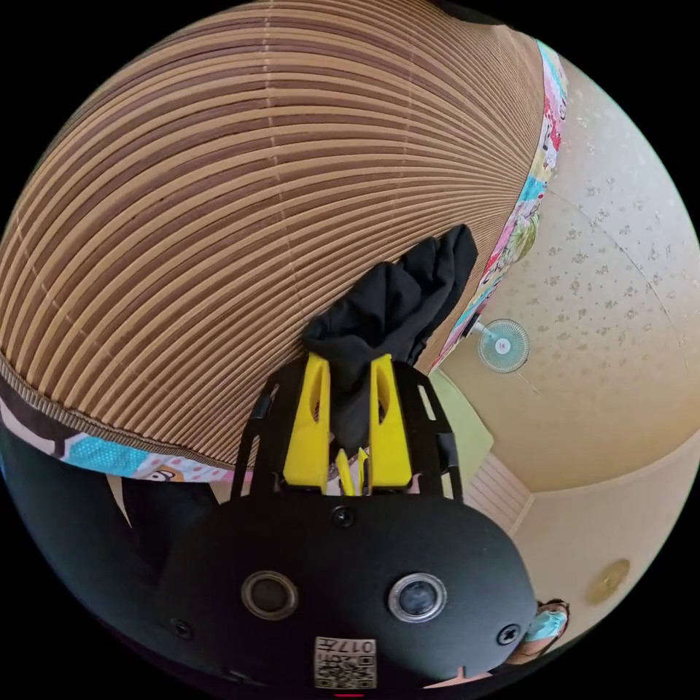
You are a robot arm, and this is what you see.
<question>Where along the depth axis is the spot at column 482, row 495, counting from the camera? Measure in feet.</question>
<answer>7.8 ft</answer>
